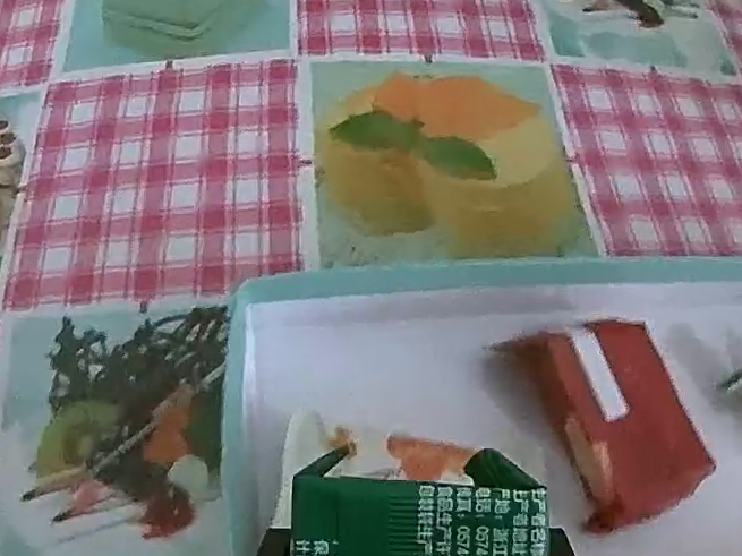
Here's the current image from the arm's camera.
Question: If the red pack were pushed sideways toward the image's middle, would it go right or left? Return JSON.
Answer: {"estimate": "left"}

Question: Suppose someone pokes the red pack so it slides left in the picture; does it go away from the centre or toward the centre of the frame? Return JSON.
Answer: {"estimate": "toward the centre"}

